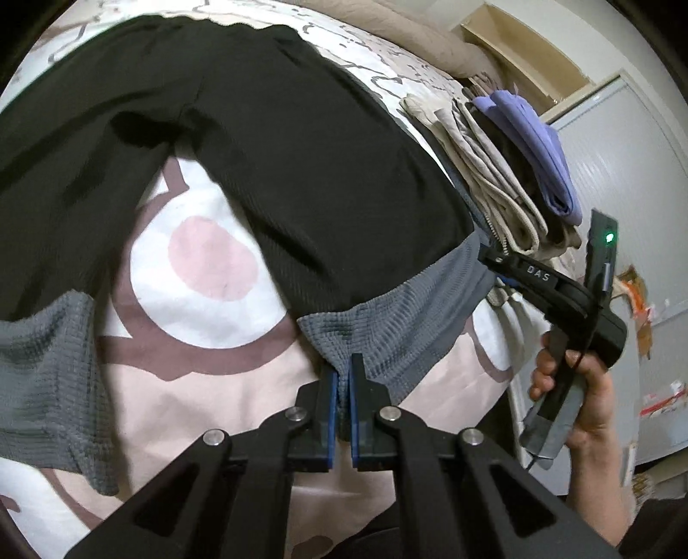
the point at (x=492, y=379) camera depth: 7.4 inches.
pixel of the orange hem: No orange hem visible.
